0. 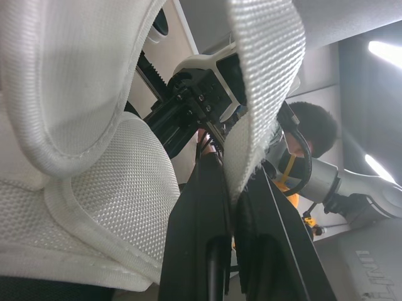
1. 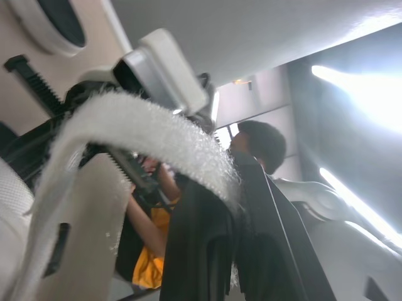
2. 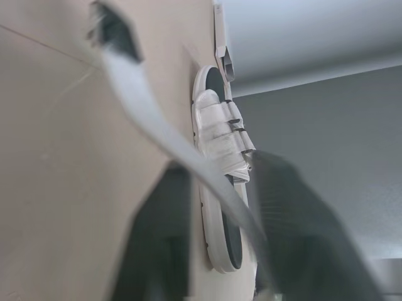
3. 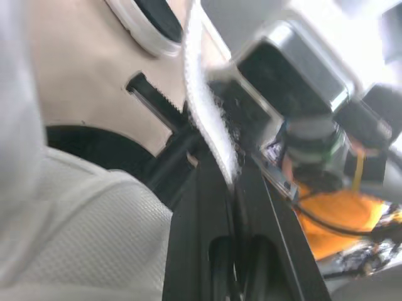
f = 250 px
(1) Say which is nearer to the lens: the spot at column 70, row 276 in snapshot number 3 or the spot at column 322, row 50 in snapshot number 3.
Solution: I'd say the spot at column 70, row 276 in snapshot number 3.
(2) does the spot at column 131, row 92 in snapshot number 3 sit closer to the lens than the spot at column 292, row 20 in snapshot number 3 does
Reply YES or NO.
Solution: NO.
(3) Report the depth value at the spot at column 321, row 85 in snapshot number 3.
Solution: About 9.2 cm from the camera.
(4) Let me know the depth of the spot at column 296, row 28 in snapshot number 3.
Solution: It's roughly 8.9 cm from the lens.
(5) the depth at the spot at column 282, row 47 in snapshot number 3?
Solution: About 9.0 cm from the camera.
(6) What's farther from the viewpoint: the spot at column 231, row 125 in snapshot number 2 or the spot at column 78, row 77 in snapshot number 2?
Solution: The spot at column 231, row 125 in snapshot number 2, it's more distant.
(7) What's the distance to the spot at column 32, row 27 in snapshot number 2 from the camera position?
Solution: Estimated at 9.9 cm.
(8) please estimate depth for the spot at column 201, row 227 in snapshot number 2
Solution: Maybe 25.7 cm.
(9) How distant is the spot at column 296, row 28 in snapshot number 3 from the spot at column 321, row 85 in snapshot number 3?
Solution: About 2.3 cm, straight-line.
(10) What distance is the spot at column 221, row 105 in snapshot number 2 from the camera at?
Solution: I'd estimate 29.5 cm.
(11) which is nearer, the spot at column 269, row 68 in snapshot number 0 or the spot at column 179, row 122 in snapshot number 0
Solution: The spot at column 269, row 68 in snapshot number 0 is nearer the lens.
